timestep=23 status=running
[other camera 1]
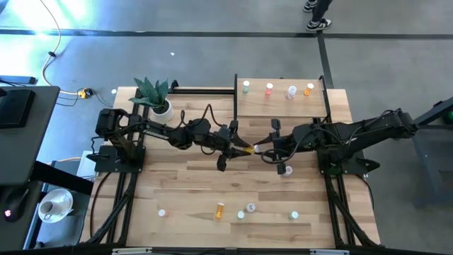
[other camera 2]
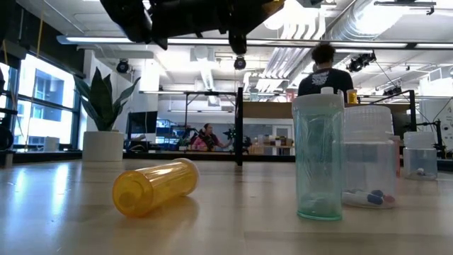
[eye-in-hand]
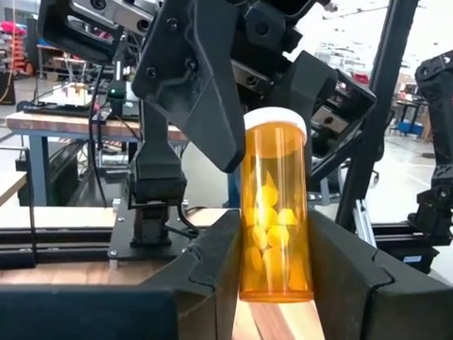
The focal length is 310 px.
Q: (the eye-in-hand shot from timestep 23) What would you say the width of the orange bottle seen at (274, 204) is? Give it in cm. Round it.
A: 2 centimetres
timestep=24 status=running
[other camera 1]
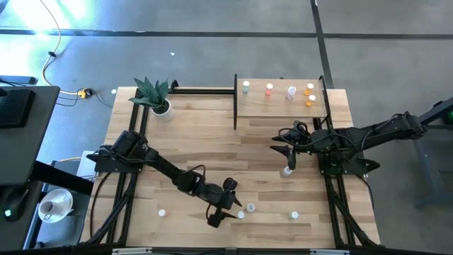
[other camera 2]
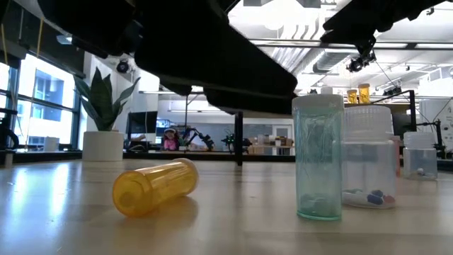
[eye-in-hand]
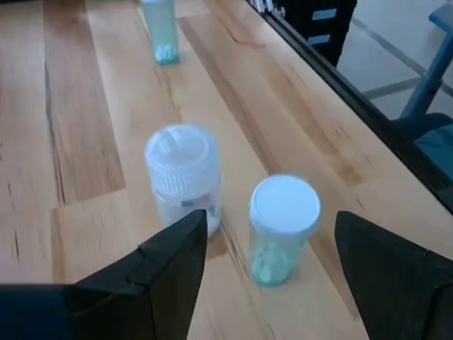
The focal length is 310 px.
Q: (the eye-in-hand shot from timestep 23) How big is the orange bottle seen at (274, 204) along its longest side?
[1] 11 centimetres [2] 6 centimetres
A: [2] 6 centimetres
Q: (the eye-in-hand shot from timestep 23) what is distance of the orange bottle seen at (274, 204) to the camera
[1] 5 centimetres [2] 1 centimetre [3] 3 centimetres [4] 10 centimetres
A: [4] 10 centimetres
